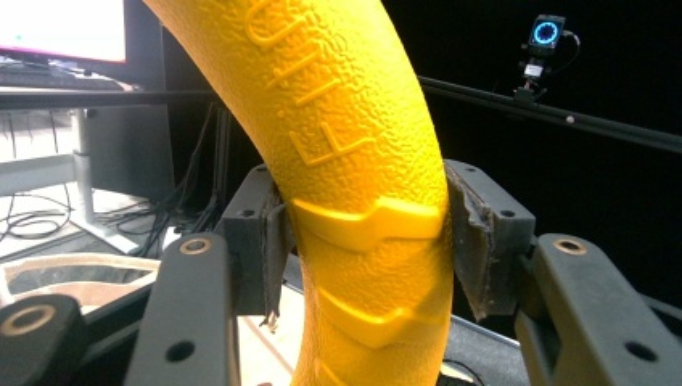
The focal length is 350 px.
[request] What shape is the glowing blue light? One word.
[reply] Ring
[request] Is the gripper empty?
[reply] No, it's holding something.
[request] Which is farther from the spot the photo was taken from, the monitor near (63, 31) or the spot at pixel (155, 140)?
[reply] the spot at pixel (155, 140)
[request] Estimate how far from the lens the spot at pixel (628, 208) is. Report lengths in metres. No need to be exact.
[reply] 1.0 m
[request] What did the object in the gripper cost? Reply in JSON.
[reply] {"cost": null, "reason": "can't tell from the photo"}
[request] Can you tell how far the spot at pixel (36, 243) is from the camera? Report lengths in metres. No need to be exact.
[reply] 1.6 m
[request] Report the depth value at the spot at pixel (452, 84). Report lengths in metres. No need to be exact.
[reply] 1.1 m
